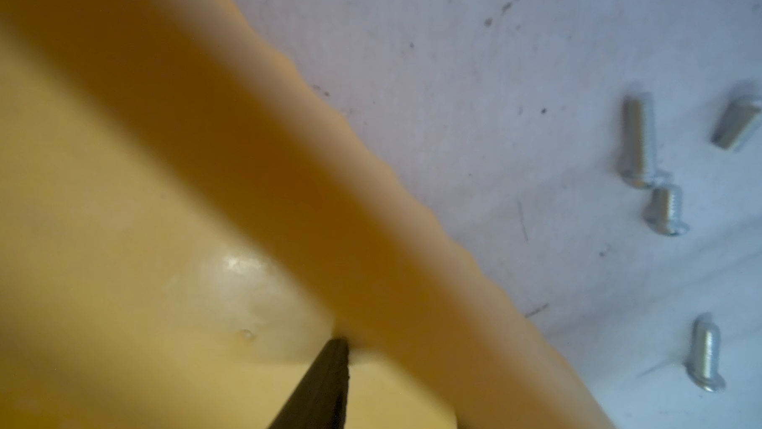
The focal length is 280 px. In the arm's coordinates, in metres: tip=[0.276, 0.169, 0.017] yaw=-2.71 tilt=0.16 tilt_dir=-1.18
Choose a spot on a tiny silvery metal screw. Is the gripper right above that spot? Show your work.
Tiny silvery metal screw: pixel (703, 359)
Spot straight below the gripper: (399, 333)
Error right in the picture ≈ 0.115 m
Error up in the picture ≈ -0.011 m
Picture right, in the arm's axes = (cos(yaw), sin(yaw)) = (cos(-2.71), sin(-2.71)) = (-0.908, -0.418)
Picture up, in the arm's axes = (-sin(yaw), cos(yaw)) = (0.418, -0.908)
Move = error right × picture right + error up × picture up = 0.115 × (-0.908, -0.418) + (-0.011) × (0.418, -0.908) = (-0.109, -0.038) m
New position = tip + move = (0.276, 0.169) + (-0.109, -0.038) = (0.167, 0.131) m
Length of the move = √((-0.109)² + (-0.038)²) = 0.115 m
Lined up (within 0.02 m)? 0.115 ≥ 0.02, so no
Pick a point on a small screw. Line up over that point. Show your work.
Small screw: pixel (664, 209)
Spot straight below the gripper: (399, 333)
Error right in the picture ≈ 0.084 m
Error up in the picture ≈ 0.046 m
Picture right, in the arm's axes = (cos(yaw), sin(yaw)) = (cos(-2.71), sin(-2.71)) = (-0.908, -0.418)
Picture up, in the arm's axes = (-sin(yaw), cos(yaw)) = (0.418, -0.908)
Move = error right × picture right + error up × picture up = 0.084 × (-0.908, -0.418) + 0.046 × (0.418, -0.908) = (-0.057, -0.077) m
New position = tip + move = (0.276, 0.169) + (-0.057, -0.077) = (0.219, 0.092) m
Length of the move = √((-0.057)² + (-0.077)²) = 0.096 m
Already lined up (within 0.02 m)? 0.096 ≥ 0.02, so no
